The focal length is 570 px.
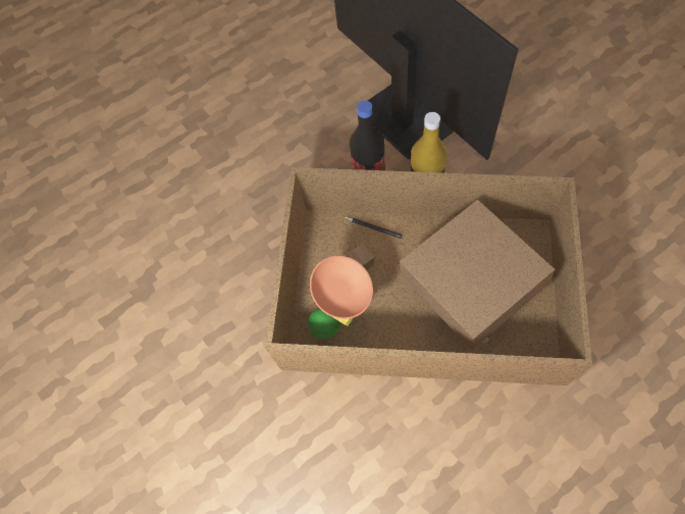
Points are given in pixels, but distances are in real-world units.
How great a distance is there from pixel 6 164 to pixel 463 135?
3.781ft

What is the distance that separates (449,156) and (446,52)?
1.066 ft

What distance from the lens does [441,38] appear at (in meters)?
1.132

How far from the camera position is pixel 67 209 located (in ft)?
4.742

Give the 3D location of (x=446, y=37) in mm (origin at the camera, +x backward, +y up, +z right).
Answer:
(-1116, 431, 206)

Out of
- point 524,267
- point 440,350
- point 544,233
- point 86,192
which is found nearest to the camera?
point 524,267

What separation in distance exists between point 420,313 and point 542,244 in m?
0.332

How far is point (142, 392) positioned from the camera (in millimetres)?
1239

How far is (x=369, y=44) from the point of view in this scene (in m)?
1.392

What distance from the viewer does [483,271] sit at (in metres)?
1.147

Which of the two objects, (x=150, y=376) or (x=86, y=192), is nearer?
(x=150, y=376)

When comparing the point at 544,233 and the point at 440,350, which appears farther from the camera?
the point at 544,233

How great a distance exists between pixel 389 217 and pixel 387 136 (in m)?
0.231

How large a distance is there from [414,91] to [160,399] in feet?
2.923

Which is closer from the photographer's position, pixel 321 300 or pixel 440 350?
pixel 321 300

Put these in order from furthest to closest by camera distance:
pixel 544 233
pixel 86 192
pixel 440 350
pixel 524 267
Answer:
1. pixel 86 192
2. pixel 544 233
3. pixel 440 350
4. pixel 524 267

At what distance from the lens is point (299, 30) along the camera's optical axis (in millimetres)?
1639

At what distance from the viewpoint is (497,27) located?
5.218ft

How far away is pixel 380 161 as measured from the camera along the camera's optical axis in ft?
4.137

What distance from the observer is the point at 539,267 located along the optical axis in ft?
3.714

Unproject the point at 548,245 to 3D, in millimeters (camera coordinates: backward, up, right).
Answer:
(-1299, 27, 477)

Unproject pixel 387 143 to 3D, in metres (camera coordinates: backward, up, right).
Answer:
(-1.455, 0.289, 0.116)

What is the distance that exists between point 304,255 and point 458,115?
47.0 cm
